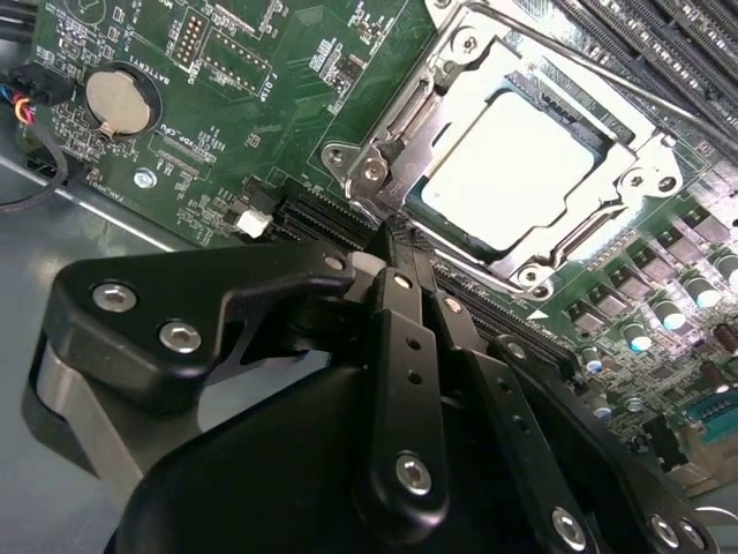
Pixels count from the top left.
<question>What's the range from the camera to the cover located at (461, 80) (m)? Number only.</question>
<answer>0.130</answer>
<question>What's the range from the camera to the surface at (662, 114) (m)? Number only.</question>
<answer>0.137</answer>
<question>What's the range from the camera to the surface at (498, 272) (m)? Number only.</question>
<answer>0.168</answer>
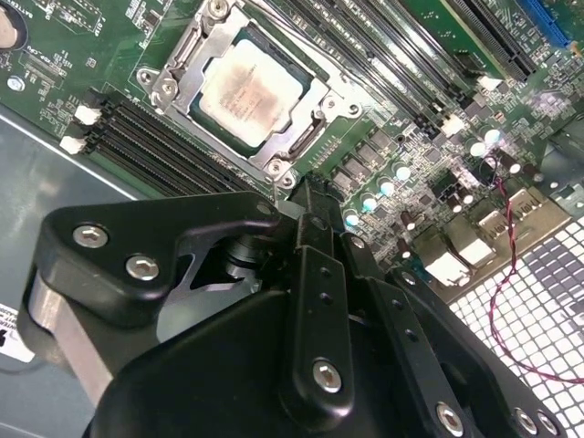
<question>What's the range from the camera to the surface at (378, 385) (m)? Number only.</question>
<answer>0.074</answer>
<question>What's the range from the camera to the cpu cover located at (196, 55) (m)? Number only.</question>
<answer>0.174</answer>
<question>What's the range from the camera to the surface at (325, 22) (m)? Number only.</question>
<answer>0.169</answer>
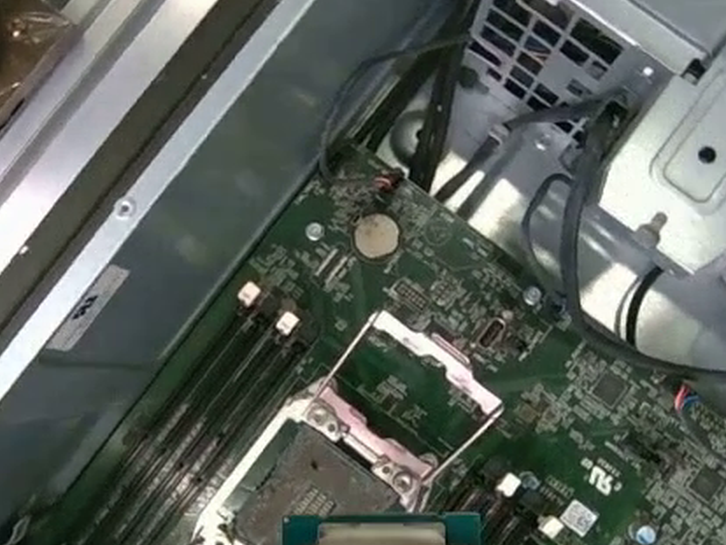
<question>What's the range from the camera to the cpu cover located at (398, 333) (m)? Number only.</question>
<answer>0.300</answer>
<question>What's the range from the camera to the surface at (614, 62) (m)? Number only.</question>
<answer>0.260</answer>
<question>What's the range from the camera to the surface at (647, 402) (m)? Number only.</question>
<answer>0.306</answer>
